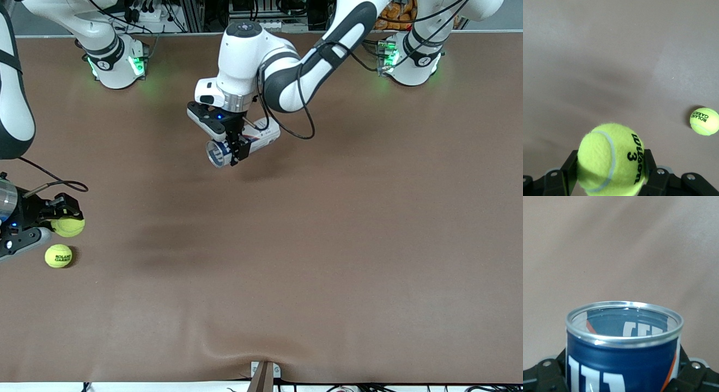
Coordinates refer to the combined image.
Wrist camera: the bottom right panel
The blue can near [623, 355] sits 8.0 cm from the gripper's fingertips.
